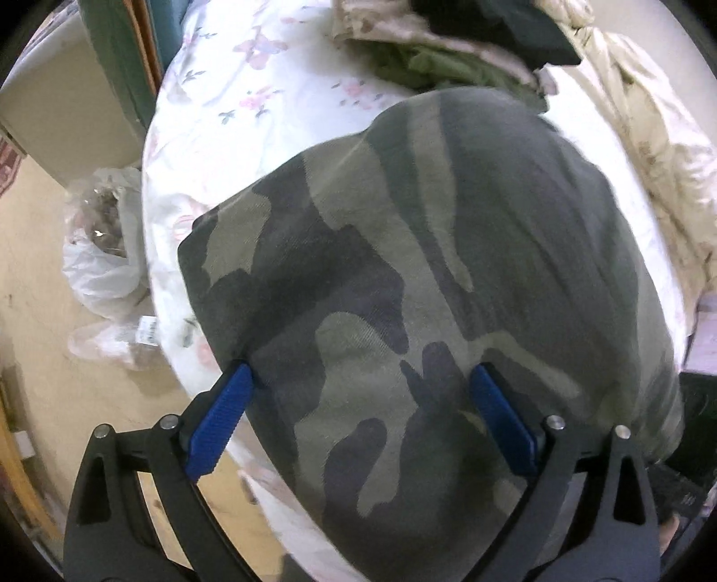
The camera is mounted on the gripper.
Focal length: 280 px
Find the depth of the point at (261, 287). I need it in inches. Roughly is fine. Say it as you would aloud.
Four inches
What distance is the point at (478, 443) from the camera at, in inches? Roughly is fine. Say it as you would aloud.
Four inches
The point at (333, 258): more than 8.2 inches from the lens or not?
No
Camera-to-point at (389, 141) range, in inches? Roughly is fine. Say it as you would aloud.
Four inches
